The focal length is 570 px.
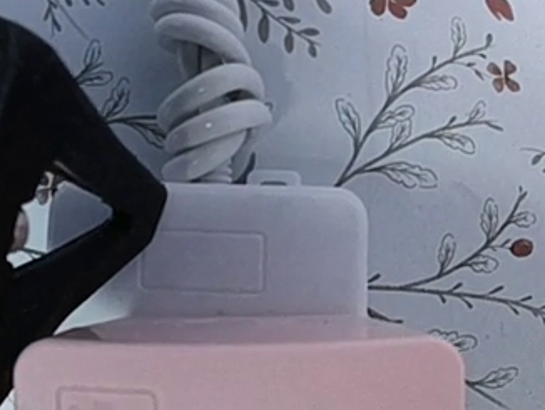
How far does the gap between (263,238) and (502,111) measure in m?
0.10

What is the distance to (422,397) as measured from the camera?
0.224 feet

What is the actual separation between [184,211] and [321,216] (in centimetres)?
3.1

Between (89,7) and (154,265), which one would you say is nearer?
(154,265)

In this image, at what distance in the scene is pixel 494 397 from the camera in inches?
6.26

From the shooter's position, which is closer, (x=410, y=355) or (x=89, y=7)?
(x=410, y=355)

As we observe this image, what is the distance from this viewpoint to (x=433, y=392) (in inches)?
2.70

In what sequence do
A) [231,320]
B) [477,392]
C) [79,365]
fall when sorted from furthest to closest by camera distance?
[477,392], [231,320], [79,365]

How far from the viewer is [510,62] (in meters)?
0.18

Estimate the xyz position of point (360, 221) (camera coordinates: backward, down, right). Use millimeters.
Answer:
(-132, 4, 20)

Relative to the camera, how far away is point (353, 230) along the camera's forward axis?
0.13 metres

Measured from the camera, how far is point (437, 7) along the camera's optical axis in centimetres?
17.8

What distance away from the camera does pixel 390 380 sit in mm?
68

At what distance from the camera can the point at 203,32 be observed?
15.4 cm

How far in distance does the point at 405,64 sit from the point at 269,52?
0.141 ft

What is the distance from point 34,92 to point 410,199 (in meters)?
0.13

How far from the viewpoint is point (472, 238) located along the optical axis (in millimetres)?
166

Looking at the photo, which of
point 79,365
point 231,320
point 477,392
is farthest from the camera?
point 477,392

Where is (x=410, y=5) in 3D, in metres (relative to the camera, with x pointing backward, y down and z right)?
(-0.177, -0.065, 0.046)

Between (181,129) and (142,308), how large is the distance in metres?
0.05

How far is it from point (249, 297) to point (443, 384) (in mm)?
65

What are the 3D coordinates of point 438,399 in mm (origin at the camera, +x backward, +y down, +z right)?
(-69, 25, 21)

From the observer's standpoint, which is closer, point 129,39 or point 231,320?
point 231,320
